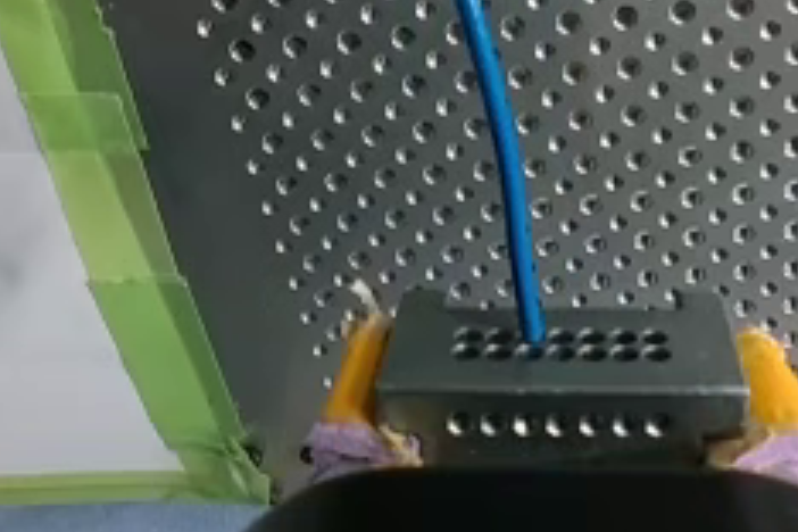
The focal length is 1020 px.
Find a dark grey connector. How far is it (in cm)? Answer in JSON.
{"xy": [557, 404], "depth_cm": 12.3}
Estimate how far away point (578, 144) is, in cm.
39.2
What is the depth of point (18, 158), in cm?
41.0
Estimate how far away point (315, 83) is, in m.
0.381
